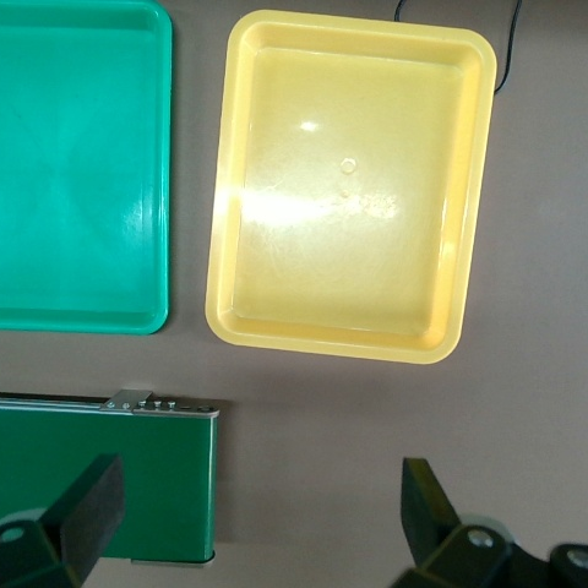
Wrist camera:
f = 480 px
1. would 20 cm of forward travel leave the gripper short of the yellow tray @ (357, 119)
Yes.
2. Move the jaws to point at the yellow tray: how far each way? (in centimeters) A rough figure will do. Use a full sentence.
You point straight at the yellow tray after moving 8 cm right and 20 cm up.
